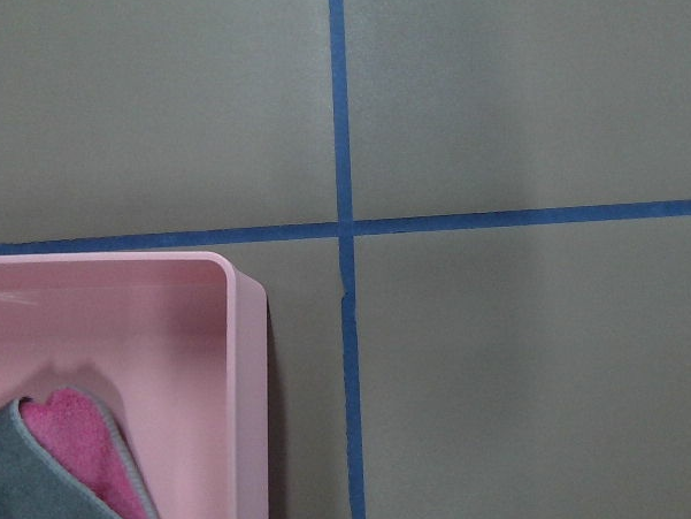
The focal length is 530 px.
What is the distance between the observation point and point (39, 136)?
384mm

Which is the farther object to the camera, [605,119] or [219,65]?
[219,65]

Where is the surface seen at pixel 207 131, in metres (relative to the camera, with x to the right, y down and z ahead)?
(-0.096, -0.089, 0.373)

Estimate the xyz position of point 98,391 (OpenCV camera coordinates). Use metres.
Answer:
(-0.168, 0.090, 0.364)

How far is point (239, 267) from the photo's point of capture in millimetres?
364

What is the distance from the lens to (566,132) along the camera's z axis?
0.35m

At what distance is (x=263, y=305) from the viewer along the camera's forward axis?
34.4 centimetres

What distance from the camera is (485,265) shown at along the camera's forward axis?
1.149 ft

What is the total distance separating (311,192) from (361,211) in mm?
37

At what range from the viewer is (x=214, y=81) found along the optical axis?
376mm

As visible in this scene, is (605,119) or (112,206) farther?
(112,206)

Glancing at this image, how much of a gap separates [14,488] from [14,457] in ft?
0.07

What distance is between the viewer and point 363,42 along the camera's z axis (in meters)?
0.37

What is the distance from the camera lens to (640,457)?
1.093 ft

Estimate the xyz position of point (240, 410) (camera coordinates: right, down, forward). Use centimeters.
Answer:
(-5.2, 7.5, 26.7)

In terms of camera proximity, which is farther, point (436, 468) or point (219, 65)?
point (219, 65)

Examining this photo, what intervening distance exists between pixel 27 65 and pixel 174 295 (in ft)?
0.67

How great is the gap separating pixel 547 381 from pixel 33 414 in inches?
12.71

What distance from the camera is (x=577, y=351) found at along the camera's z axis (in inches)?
13.44

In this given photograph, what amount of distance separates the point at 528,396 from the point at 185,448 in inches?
8.97

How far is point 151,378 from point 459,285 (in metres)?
0.22
